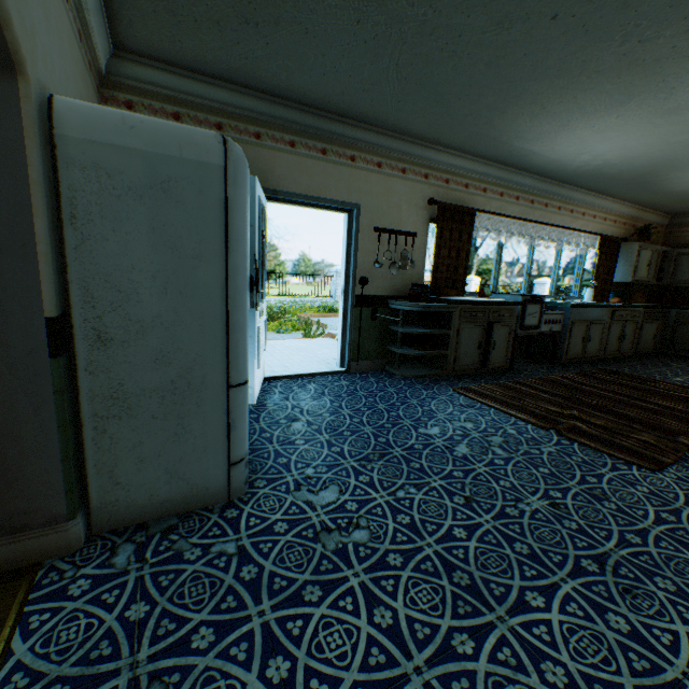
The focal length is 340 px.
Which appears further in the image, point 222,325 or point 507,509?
point 507,509

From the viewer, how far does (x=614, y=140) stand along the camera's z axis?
14.1ft

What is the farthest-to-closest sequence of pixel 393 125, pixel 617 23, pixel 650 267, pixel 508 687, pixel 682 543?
pixel 650 267 > pixel 393 125 > pixel 617 23 > pixel 682 543 > pixel 508 687

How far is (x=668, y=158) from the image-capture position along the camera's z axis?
477cm

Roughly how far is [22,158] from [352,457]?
7.99 ft

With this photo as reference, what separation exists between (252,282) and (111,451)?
1124 millimetres

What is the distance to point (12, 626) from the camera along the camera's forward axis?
1.29 metres

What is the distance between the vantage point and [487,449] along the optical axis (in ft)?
9.51

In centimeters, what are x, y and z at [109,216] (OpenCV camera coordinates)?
(-105, -57, 153)

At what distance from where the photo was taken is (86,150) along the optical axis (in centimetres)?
145

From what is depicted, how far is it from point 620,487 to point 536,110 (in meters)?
3.71

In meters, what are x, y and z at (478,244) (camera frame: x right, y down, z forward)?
(28.26, -20.99, 72.62)

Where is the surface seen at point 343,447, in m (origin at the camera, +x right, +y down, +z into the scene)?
(0.00, 0.84, 2.80)

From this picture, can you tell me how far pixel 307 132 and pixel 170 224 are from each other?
10.2 feet

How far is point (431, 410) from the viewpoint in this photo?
370cm

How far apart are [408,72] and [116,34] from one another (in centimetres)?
247

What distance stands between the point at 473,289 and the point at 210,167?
2627cm

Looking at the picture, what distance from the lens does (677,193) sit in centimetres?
635

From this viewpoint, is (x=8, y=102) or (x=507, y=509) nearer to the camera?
(x=8, y=102)

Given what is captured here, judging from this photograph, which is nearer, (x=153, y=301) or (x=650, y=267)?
(x=153, y=301)

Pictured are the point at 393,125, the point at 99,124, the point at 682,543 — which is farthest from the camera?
the point at 393,125

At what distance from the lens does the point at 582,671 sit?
49.3 inches

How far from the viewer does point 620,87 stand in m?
3.18
